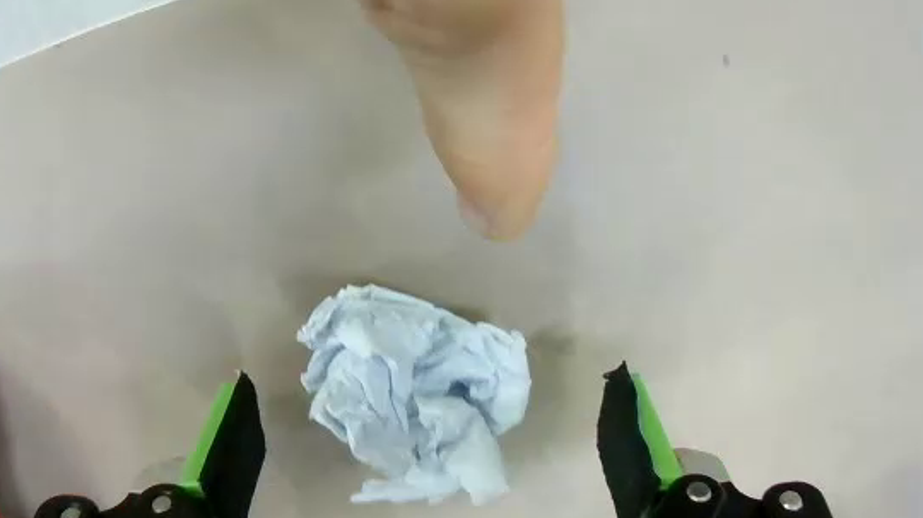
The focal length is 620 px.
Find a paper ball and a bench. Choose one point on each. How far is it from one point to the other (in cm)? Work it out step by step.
Paper ball: pixel (416, 392), depth ≈ 13.7 cm
Bench: pixel (747, 151), depth ≈ 15.7 cm
Offset in the image plane ≈ 11.3 cm
Depth offset = 15.7 - 13.7 = 2.0 cm
Distance = √(offset in the image plane² + depth offset²) = √(11.3² + 2.0²) = 11.5 cm
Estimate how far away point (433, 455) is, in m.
0.135
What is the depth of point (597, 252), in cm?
15.7
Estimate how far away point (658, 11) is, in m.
0.148
